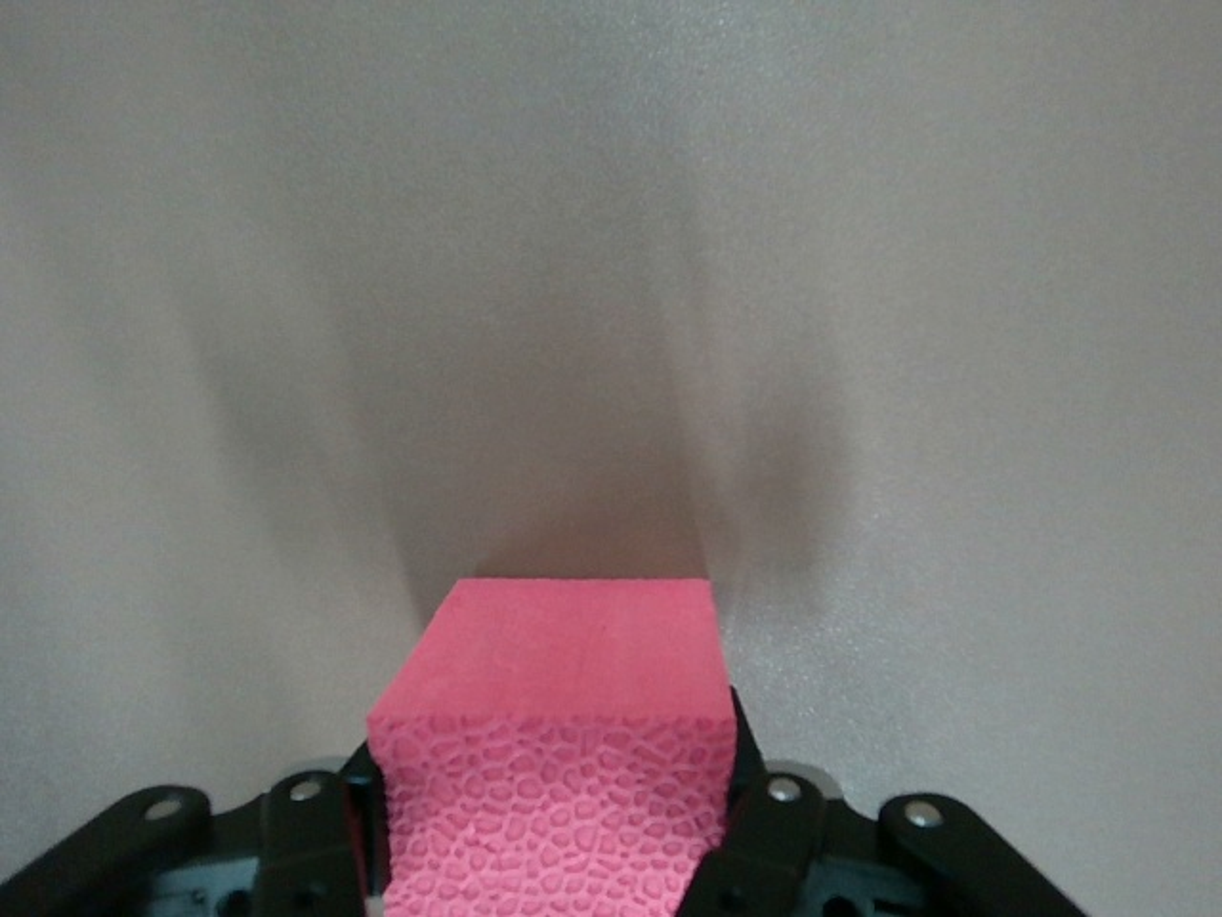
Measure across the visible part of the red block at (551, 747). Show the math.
Real size ≈ 5.8 cm
Edge pixels: (371, 747), (734, 747)
Size in pixels = 734 - 371 = 363 px
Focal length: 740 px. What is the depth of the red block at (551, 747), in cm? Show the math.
Depth = focal length * real size / size in pixels = 740 * 5.8 / 363 = 11.8 cm
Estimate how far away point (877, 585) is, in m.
0.167
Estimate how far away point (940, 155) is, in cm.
14.8
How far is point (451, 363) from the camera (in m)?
0.166
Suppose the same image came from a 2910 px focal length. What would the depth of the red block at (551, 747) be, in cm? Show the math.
Depth = focal length * real size / size in pixels = 2910 * 5.8 / 363 = 46.5 cm
